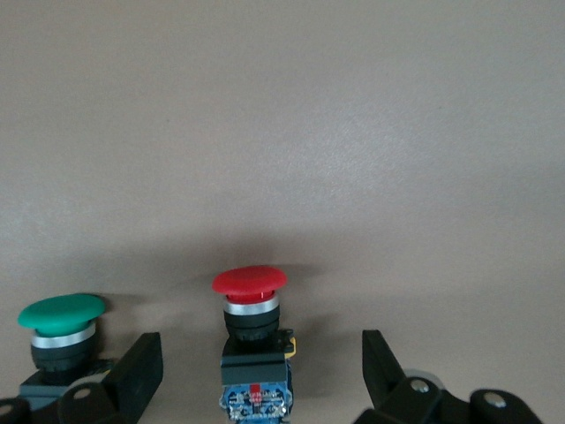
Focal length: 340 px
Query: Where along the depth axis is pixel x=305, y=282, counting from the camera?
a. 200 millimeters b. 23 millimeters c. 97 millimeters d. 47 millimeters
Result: a.
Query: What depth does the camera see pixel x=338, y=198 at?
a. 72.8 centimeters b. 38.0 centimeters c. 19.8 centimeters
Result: c.
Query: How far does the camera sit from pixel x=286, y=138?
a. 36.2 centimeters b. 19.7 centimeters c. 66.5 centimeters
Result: b.
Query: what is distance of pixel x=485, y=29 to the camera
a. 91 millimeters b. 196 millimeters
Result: b.
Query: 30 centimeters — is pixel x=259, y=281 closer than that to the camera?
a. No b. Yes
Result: b.
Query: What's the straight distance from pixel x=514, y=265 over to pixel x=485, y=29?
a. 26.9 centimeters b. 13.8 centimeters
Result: b.
